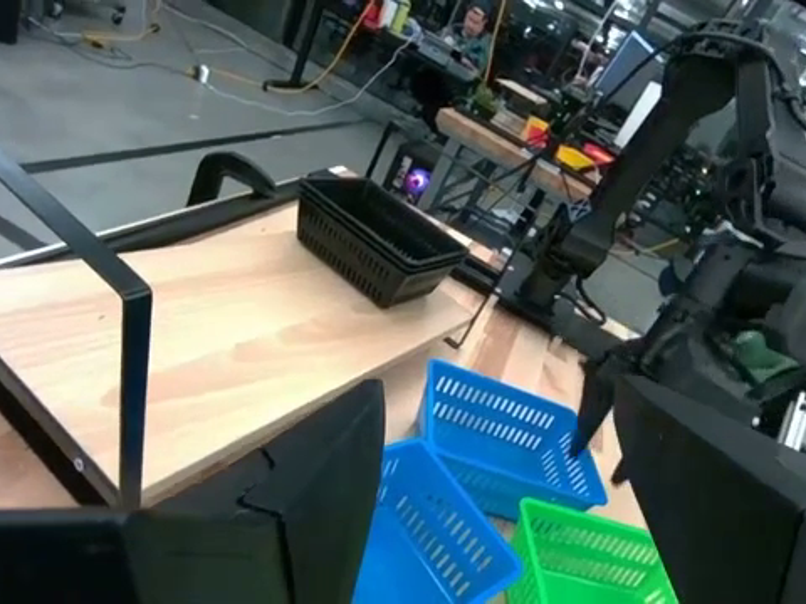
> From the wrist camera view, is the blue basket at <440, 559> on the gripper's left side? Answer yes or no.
yes
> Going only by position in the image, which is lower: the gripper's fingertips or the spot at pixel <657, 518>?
the spot at pixel <657, 518>
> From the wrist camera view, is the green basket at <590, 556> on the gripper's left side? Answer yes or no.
no
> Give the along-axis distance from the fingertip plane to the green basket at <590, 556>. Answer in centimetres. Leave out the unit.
22.5
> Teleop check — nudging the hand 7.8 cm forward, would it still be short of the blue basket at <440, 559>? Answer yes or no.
yes
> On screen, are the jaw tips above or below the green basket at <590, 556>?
above
